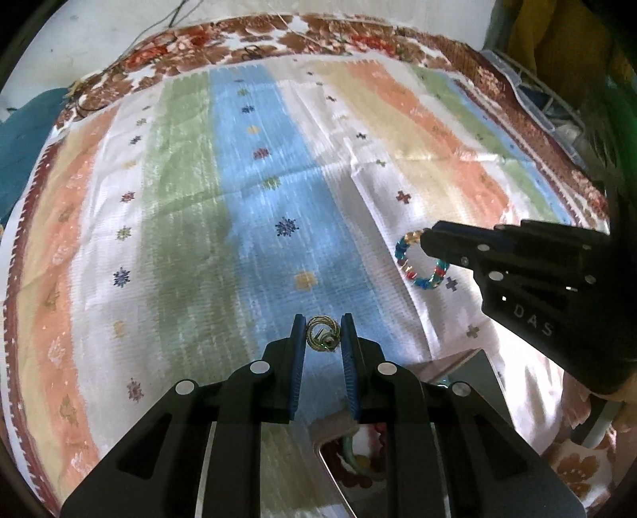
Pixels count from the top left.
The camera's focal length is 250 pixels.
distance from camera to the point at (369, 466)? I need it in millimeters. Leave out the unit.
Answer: 154
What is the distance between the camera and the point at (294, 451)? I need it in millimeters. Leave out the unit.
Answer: 156
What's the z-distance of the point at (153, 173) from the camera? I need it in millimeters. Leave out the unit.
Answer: 251
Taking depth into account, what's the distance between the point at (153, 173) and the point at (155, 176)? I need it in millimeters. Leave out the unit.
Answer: 8
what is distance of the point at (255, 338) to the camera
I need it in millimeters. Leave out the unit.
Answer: 196
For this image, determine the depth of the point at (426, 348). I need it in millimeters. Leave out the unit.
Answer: 212
